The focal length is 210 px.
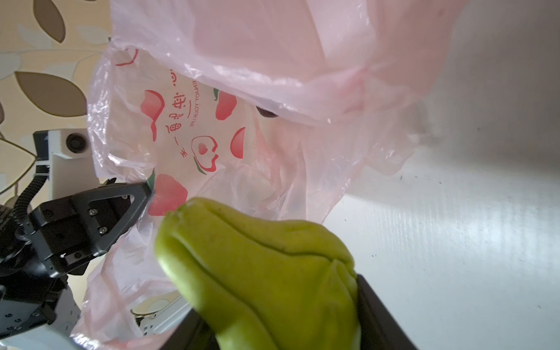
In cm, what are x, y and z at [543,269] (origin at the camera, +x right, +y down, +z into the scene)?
(13.9, 4.7, 10.8)

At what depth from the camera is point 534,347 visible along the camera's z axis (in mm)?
118

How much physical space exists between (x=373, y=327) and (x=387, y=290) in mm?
186

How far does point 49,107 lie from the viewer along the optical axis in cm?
58.0

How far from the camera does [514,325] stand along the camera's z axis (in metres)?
0.125

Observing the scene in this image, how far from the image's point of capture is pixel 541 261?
0.353 ft

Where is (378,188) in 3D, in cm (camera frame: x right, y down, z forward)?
(9.7, 1.2, 20.4)

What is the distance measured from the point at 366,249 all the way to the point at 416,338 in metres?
0.082

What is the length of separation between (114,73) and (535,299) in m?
0.287

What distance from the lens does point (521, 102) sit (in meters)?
0.101

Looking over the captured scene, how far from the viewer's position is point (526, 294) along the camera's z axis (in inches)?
4.57

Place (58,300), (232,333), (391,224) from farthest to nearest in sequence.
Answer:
(58,300), (391,224), (232,333)

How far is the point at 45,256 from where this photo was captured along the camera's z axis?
0.738 feet

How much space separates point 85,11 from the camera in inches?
22.89

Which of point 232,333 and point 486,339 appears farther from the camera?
point 486,339

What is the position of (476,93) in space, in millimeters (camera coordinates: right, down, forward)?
(115, -45, 117)

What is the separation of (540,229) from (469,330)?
0.090 meters

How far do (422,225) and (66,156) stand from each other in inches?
14.25

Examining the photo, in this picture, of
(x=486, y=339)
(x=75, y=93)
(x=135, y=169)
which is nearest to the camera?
(x=486, y=339)

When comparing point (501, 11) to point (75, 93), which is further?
point (75, 93)

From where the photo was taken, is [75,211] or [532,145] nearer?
[532,145]

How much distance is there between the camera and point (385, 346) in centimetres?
6.2

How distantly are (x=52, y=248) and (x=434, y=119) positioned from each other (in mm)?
355
